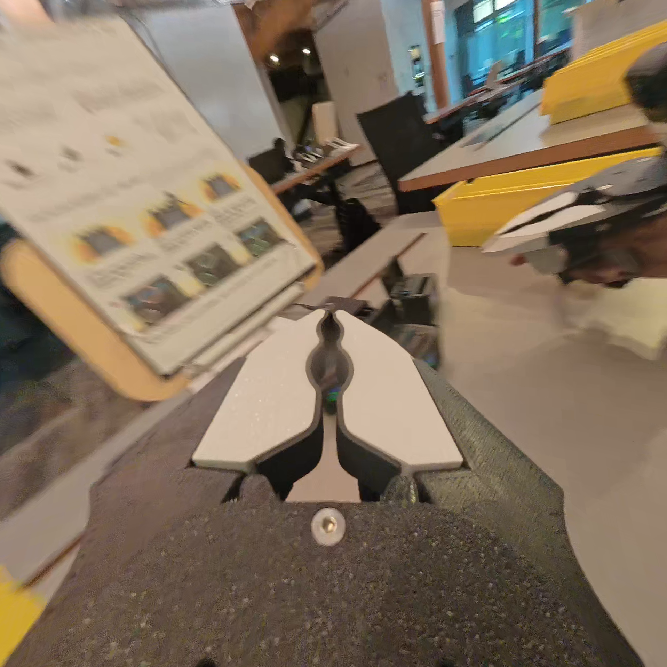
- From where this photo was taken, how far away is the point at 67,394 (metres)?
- 2.534 metres
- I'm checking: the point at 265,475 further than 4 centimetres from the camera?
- yes
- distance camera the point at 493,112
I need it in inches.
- 139.3 inches
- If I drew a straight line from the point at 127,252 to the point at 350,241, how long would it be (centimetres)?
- 236.4 centimetres
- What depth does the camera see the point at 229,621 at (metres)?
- 0.039 metres
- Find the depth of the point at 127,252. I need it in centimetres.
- 35.2 centimetres
